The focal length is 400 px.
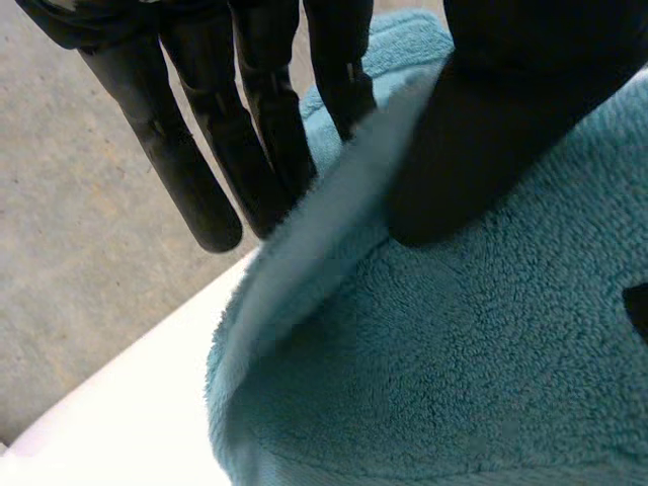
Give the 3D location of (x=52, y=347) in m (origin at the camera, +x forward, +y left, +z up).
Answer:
(0.457, 0.317, -0.118)

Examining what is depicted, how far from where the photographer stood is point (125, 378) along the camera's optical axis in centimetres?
37.6

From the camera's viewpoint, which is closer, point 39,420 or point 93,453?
point 93,453

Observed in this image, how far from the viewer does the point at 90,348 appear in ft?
1.542

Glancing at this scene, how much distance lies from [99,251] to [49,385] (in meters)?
0.168

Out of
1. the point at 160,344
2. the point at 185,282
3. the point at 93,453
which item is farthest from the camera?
the point at 185,282

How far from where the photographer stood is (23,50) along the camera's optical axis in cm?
41.6

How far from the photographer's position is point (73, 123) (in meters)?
0.437

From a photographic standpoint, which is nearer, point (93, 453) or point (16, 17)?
point (93, 453)

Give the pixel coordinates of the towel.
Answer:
(455, 355)

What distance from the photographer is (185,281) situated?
495 mm

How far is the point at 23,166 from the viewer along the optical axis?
1.405 feet

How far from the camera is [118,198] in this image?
0.461 meters

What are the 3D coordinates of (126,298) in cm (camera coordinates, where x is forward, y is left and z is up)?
(47.6, 24.0, -6.2)

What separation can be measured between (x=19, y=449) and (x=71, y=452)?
0.162 metres

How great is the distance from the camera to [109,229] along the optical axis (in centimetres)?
46.2

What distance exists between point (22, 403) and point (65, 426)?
5.68 inches

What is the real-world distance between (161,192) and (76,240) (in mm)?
108
